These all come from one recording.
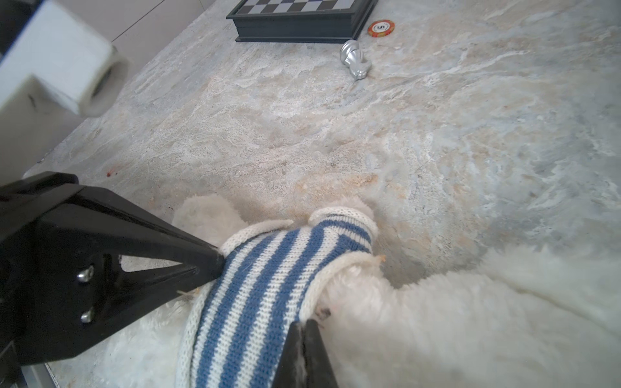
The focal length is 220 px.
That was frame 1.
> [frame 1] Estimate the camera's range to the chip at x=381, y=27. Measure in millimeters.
About 343 mm.
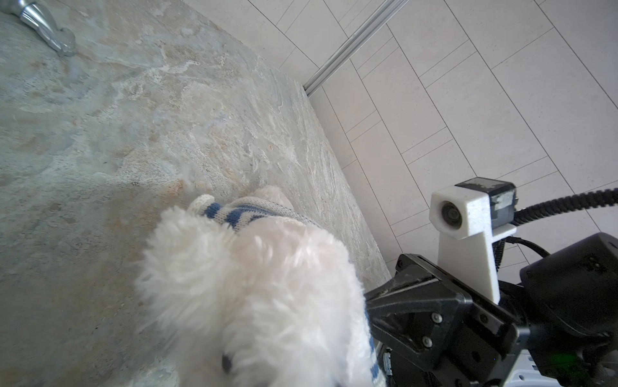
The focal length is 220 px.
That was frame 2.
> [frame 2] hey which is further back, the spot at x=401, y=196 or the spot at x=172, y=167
Farther: the spot at x=401, y=196
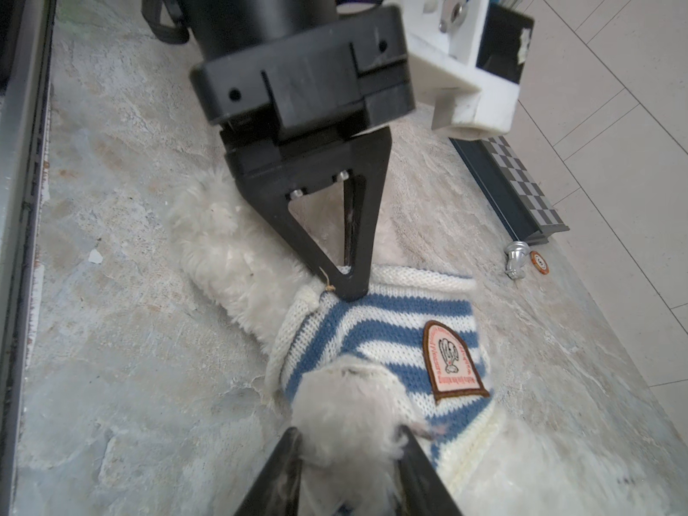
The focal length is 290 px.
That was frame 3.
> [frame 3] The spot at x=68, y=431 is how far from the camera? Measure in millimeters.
The depth is 124 mm.
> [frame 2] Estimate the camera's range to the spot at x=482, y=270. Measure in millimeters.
Depth: 164 mm.
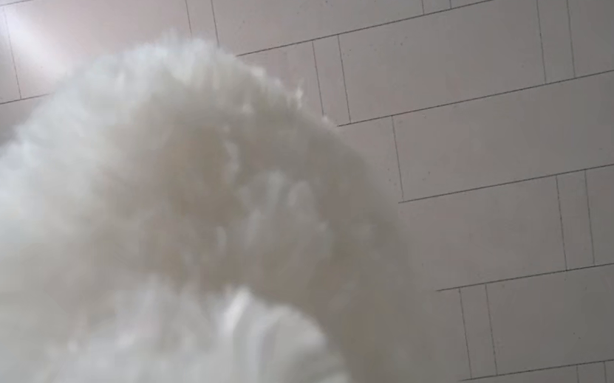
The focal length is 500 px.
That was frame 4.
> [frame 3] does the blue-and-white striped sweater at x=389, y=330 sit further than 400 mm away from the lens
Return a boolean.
False
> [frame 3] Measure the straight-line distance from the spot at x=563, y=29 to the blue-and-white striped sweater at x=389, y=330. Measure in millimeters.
Close to 751 mm.
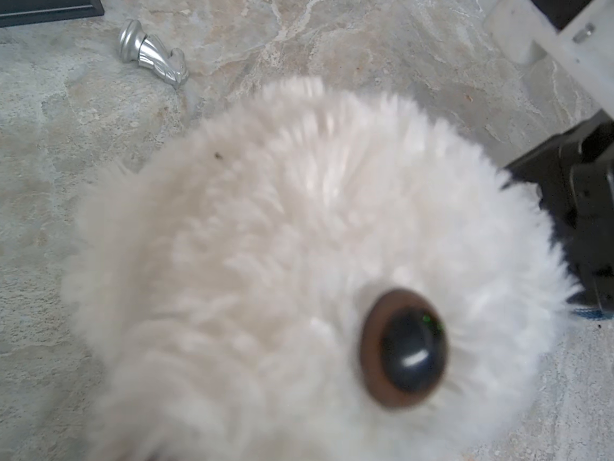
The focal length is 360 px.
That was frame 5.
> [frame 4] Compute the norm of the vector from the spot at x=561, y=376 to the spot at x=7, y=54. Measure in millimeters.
The distance is about 948 mm.
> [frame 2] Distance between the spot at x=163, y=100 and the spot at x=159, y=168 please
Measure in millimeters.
Roughly 104 mm.
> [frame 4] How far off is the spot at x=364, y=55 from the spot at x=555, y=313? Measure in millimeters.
About 456 mm, straight-line.
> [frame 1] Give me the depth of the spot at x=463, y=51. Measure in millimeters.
Around 284 mm.
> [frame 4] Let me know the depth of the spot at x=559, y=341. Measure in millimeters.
About 791 mm.
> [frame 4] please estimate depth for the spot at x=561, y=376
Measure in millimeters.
I'd estimate 789 mm.
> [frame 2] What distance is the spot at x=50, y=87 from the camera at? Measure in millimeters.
Somewhere near 198 mm.
